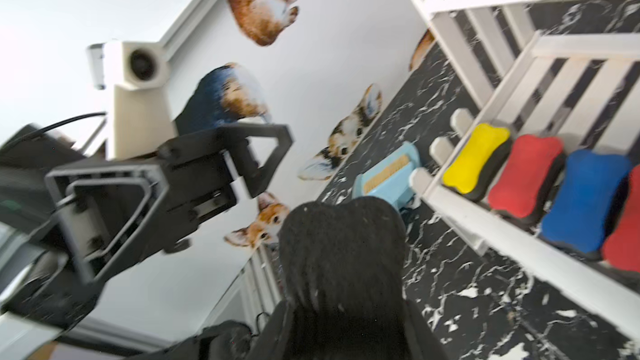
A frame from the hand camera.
The blue eraser @ [575, 221], length end to end in m? Leave out the unit.
=> 0.070
What distance separates the blue eraser @ [575, 221] from the camera in m? Leave out the unit.
=> 0.207
